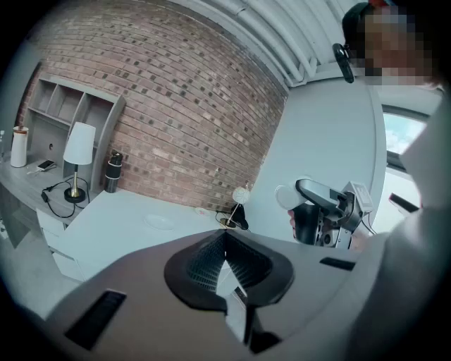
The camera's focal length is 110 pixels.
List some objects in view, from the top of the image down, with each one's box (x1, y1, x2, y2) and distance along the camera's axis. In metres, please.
1. small white desk lamp: [226, 185, 250, 226]; 0.754 m
2. white plate: [194, 207, 210, 217]; 0.898 m
3. white plate: [144, 214, 175, 231]; 0.523 m

